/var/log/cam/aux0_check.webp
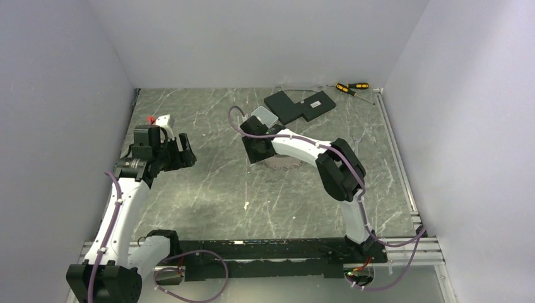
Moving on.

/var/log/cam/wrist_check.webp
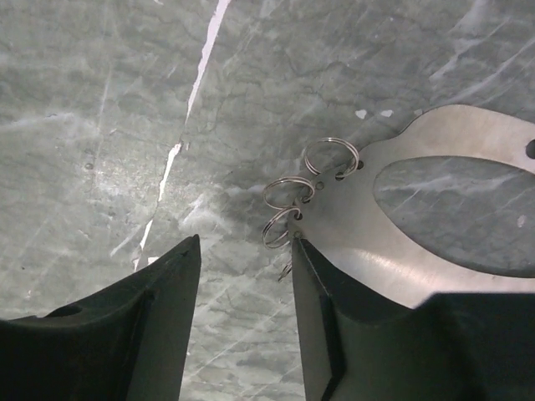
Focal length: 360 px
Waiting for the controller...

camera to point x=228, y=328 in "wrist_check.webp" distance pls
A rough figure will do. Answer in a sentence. From the lens, point x=228, y=328 in "wrist_check.webp" is about 198 mm away.
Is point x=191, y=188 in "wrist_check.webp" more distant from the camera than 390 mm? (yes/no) No.
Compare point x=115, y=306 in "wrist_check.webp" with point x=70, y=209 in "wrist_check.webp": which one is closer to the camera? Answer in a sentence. Depth-wise, of point x=115, y=306 in "wrist_check.webp" and point x=70, y=209 in "wrist_check.webp", the nearer is point x=115, y=306 in "wrist_check.webp".
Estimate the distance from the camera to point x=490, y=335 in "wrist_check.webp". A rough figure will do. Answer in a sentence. From the look of it, point x=490, y=335 in "wrist_check.webp" is 32 mm from the camera.
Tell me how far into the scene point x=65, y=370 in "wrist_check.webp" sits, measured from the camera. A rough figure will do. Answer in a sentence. Point x=65, y=370 in "wrist_check.webp" has a depth from the camera of 49 mm.
